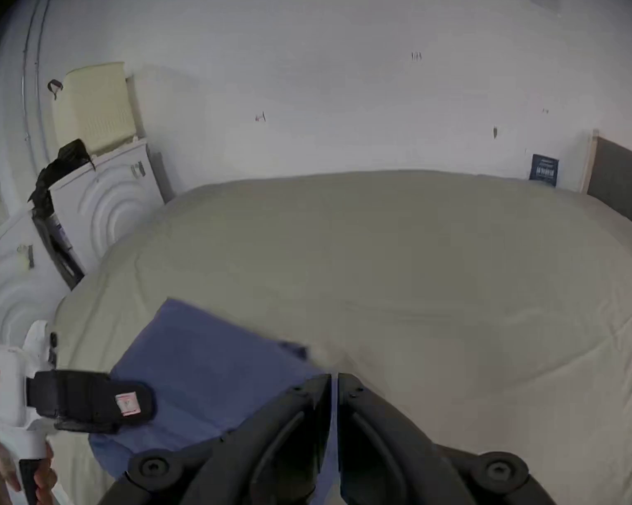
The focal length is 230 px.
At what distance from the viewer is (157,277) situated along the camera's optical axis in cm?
42.0

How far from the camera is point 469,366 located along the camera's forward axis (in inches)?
7.42

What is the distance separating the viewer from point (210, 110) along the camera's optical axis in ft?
2.910

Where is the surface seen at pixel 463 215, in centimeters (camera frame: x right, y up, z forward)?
(33.2, 9.0, 46.0)

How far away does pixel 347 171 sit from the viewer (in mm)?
947

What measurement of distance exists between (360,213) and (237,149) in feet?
2.476

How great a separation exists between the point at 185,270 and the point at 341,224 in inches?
13.07

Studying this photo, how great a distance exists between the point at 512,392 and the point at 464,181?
73.0cm

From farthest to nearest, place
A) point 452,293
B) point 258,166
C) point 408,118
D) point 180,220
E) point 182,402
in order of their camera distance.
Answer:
point 258,166 > point 408,118 > point 180,220 > point 452,293 > point 182,402

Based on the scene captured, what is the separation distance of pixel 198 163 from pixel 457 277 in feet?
3.921

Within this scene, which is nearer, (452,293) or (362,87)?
(452,293)

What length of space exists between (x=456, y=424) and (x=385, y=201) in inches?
19.87

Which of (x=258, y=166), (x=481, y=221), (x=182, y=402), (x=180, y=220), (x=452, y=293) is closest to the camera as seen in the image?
(x=182, y=402)

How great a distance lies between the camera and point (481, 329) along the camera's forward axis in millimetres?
222

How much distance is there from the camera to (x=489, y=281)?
0.923ft

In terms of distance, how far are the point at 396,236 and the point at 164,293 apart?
44.1 cm

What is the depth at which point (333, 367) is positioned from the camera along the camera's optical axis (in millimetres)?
222

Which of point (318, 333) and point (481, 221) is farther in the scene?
point (481, 221)

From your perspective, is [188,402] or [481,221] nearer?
[188,402]

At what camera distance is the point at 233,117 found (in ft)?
2.937

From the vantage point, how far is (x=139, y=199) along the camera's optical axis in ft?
2.936

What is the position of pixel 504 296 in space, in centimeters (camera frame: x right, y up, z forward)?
(26.2, -5.6, 25.3)

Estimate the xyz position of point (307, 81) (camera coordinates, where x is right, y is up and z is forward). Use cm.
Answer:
(-4.3, 67.1, 77.1)
